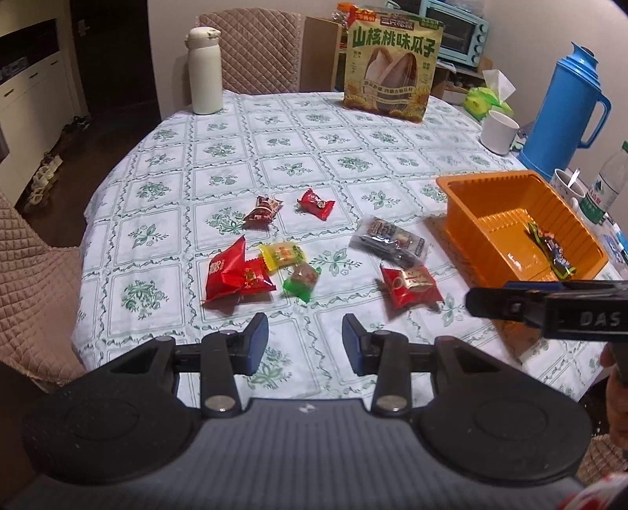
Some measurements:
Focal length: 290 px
Tell me how far into the scene the white flask seen at (203, 71) sits, measured from the camera. Report lengths in cm. No need to be exact. Roughly 46 cm.
Tell me how far into the scene the green-wrapped snack seen at (549, 251) sits, measured from the camera. Report lengths in cm. No need to be exact. Roughly 33 cm.
Tell me how far into the scene the white mug seen at (499, 131) sits, measured from the camera. Report lengths in cm. No need to be exact. Roughly 51 cm.
Tell me how far into the scene the grey pack seen at (388, 240) sits, measured from the camera. Report lengths in cm. No need to be exact. Roughly 30 cm.
Tell me how far into the scene the large red pack seen at (231, 270) sits, measured from the camera. Report lengths in cm. No need to be exact. Roughly 26 cm.
Tell me how far into the scene the point at (484, 55) sits, measured from the camera. Report lengths in cm. No need to be exact. Roughly 108 cm.
Say the depth of the green candy seen at (300, 279). Report lengths in cm. No need to be exact. 26 cm.
